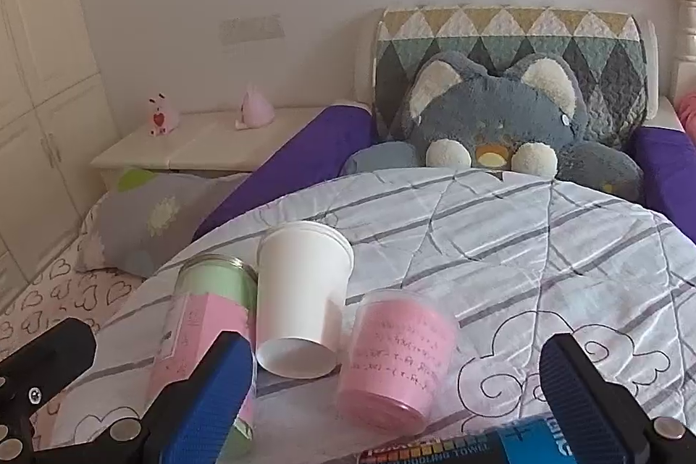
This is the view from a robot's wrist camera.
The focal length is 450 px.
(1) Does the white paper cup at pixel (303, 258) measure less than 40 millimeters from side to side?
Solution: no
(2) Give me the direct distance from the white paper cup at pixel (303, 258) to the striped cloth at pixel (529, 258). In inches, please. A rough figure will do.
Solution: 7 inches
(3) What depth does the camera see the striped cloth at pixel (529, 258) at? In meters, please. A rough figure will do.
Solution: 0.36 meters
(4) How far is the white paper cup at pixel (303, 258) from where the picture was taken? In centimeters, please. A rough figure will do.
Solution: 30 centimeters
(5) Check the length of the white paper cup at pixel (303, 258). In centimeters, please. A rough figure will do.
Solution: 11 centimeters
